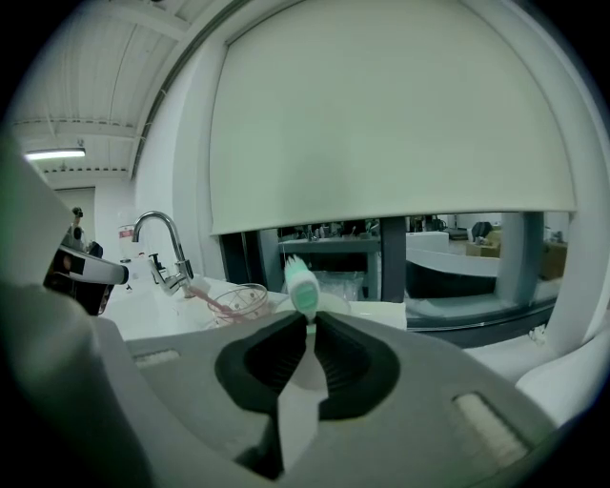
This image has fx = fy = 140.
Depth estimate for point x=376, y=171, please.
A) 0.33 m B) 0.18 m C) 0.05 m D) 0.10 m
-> A) 0.33 m
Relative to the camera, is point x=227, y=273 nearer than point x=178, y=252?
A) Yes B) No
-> B) No
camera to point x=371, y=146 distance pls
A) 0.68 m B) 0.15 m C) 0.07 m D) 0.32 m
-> D) 0.32 m
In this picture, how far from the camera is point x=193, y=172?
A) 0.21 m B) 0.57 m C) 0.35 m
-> B) 0.57 m
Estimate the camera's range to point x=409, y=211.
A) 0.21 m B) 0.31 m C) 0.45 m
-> B) 0.31 m
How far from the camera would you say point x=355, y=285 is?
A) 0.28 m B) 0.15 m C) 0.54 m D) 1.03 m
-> C) 0.54 m
